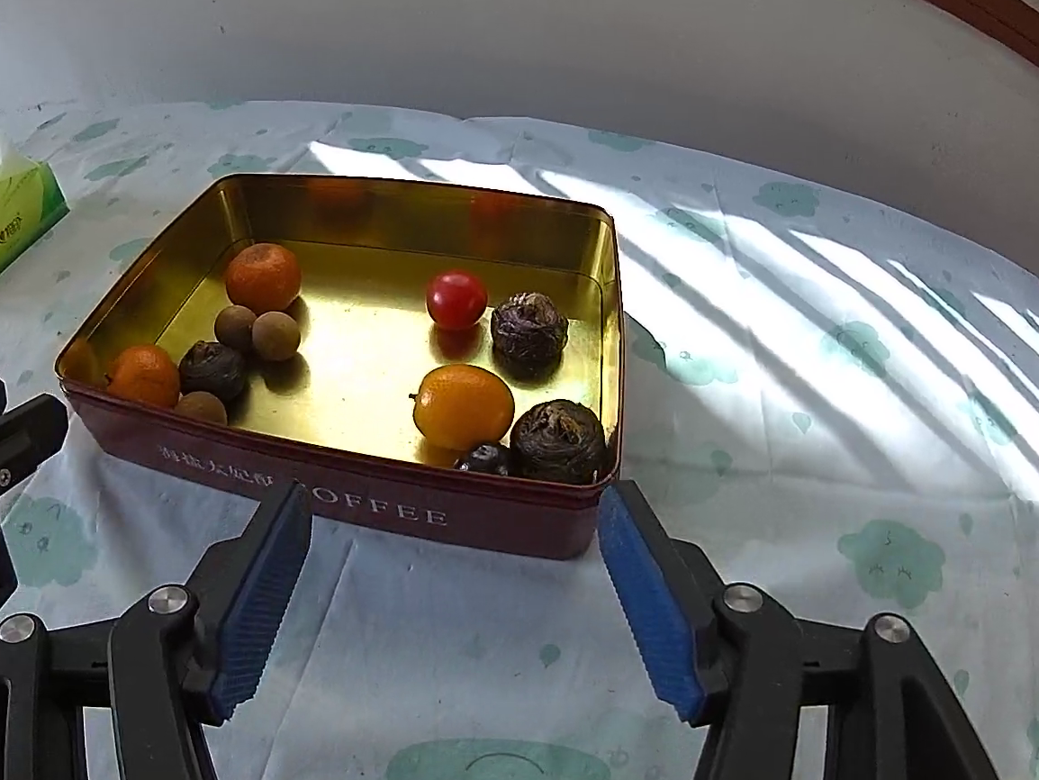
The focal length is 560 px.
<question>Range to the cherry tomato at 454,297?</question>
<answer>About 27.0cm.</answer>
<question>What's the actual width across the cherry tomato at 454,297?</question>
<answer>Best guess: 3.0cm.</answer>
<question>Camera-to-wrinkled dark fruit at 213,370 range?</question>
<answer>Maybe 23.8cm.</answer>
